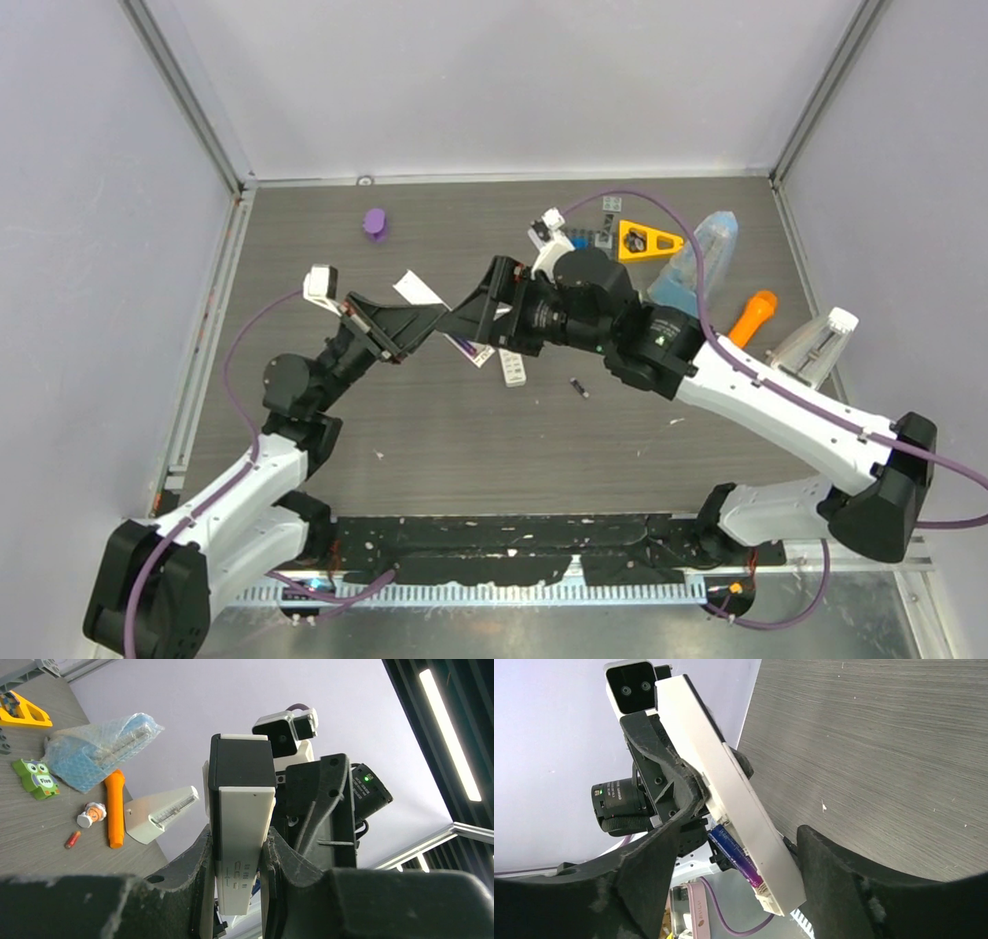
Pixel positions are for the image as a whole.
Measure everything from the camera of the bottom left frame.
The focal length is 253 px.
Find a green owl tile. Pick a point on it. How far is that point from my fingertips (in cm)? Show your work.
Where the fingertips would meet: pixel (241, 831), depth ≈ 14.9 cm
Green owl tile: pixel (37, 779), depth ≈ 42.1 cm
Ahead = object depth - fingertip depth = 42.1 - 14.9 = 27.2 cm
Right of the fingertips ≈ -35.2 cm
Down from the fingertips ≈ -5.2 cm
Total distance = √(ahead² + right² + down²) = √(27.2² + (-35.2)² + (-5.2)²) = 44.8 cm
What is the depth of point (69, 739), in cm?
50.1
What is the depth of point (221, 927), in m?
0.51
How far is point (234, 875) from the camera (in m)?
0.13
